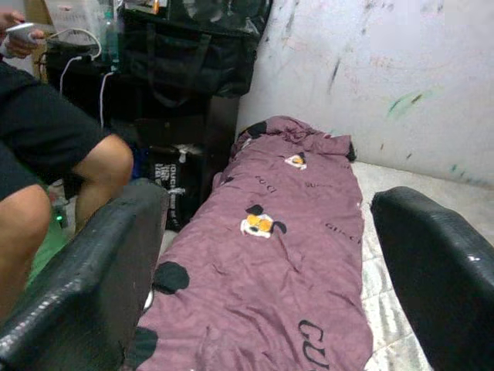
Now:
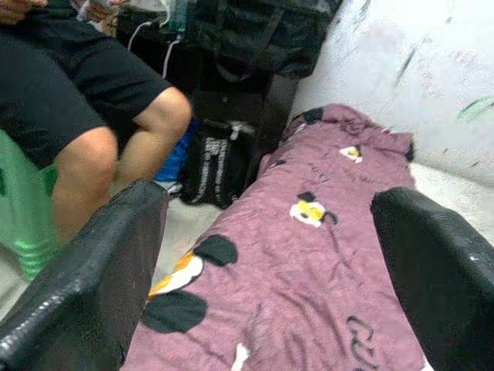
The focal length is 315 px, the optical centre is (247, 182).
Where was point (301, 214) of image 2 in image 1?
[251, 228]
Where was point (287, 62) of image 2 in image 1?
[222, 83]
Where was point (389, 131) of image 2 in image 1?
[330, 136]
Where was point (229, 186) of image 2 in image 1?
[185, 209]
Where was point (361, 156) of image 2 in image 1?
[305, 163]
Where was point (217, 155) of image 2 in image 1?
[168, 180]
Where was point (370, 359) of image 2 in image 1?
[322, 358]
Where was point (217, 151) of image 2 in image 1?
[167, 176]
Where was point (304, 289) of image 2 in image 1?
[256, 302]
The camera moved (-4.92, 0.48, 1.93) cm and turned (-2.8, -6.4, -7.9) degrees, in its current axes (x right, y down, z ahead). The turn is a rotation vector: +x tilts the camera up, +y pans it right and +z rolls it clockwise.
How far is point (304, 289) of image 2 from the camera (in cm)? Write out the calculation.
In image 1: (256, 302)
Lens distortion: small
Corrected for the turn = (256, 302) rotated by (2.8, 6.4, 7.9) degrees = (275, 288)
Parallax in x = 275 − 304 = -29 px
Pixels from centre = 275 − 247 = 28 px
Depth = (focal length × move right − pixels from centre × move ahead) ÷ parallax = (315 × (-4.92) − 28 × 1.93) ÷ (-29) = (-1549.8 − 54.04) ÷ (-29) = -1603.84 ÷ (-29) = 55.3 cm
